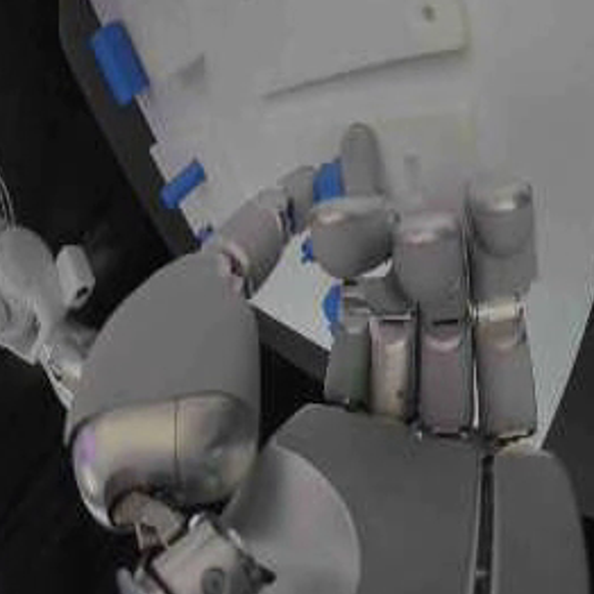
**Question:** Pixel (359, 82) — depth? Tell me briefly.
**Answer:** Roughly 11.1 cm from the viewpoint.

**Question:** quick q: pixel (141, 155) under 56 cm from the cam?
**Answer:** yes

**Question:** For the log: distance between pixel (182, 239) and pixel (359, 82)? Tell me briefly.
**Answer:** Approximately 44.8 cm.

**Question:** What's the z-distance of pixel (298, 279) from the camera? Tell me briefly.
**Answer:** Depth: 26.7 cm.

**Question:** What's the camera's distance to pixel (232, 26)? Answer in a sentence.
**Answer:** The camera is 12.7 cm from pixel (232, 26).

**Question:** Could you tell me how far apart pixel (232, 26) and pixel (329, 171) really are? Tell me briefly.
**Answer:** About 8.1 cm.

